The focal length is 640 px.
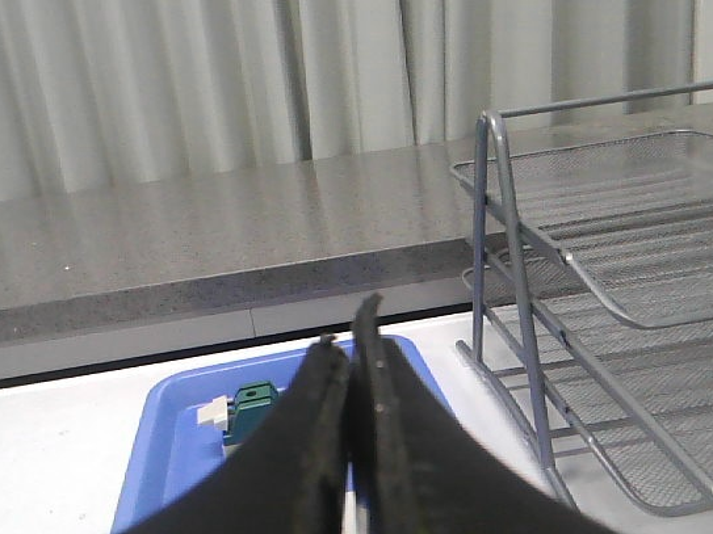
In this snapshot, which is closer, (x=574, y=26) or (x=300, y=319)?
(x=300, y=319)

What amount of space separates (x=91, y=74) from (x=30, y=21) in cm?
13.0

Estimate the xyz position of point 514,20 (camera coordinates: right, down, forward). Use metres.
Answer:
(0.313, -0.490, 1.265)

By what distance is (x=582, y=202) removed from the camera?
0.608m

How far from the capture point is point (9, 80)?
3.914ft

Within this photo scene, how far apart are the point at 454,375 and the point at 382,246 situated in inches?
7.04

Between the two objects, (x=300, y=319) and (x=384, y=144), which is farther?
(x=384, y=144)

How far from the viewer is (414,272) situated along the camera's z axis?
2.482 feet

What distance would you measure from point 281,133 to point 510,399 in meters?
0.837

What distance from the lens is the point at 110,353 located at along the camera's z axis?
0.742m

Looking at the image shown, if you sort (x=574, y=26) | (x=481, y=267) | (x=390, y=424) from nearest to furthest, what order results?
1. (x=390, y=424)
2. (x=481, y=267)
3. (x=574, y=26)

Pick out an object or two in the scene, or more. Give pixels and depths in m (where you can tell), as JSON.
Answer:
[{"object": "rack", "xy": [611, 289]}, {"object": "tray", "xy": [179, 446], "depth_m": 0.583}]

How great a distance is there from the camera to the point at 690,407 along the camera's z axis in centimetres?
53.7

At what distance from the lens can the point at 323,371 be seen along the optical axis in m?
0.106

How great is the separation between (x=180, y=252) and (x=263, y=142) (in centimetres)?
52.0

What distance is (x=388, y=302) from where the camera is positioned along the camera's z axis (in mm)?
770

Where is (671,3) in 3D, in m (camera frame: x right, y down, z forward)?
(0.651, -0.546, 1.321)

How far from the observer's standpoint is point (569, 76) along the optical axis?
4.433ft
